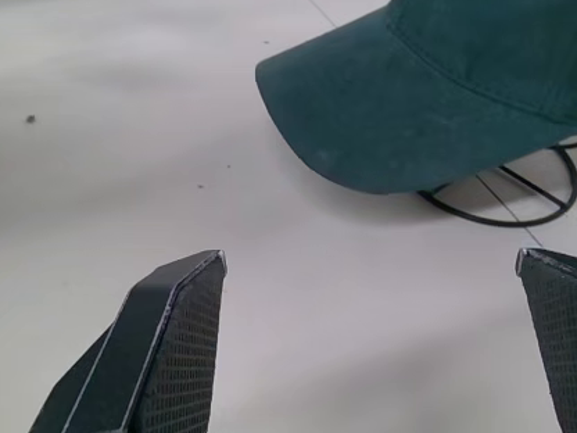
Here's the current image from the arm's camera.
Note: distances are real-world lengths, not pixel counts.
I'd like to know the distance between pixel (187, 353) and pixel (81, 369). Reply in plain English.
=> The actual distance between pixel (187, 353) and pixel (81, 369) is close to 1.5 centimetres.
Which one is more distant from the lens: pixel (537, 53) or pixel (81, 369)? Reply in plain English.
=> Between pixel (537, 53) and pixel (81, 369), the more distant from the lens is pixel (537, 53).
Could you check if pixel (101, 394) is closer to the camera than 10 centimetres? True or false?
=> True.
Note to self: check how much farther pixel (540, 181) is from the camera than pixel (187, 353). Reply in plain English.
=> Seen from the camera, pixel (540, 181) lies further off than pixel (187, 353) by about 27.4 centimetres.
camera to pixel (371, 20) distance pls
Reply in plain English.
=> The depth of pixel (371, 20) is 33.8 centimetres.
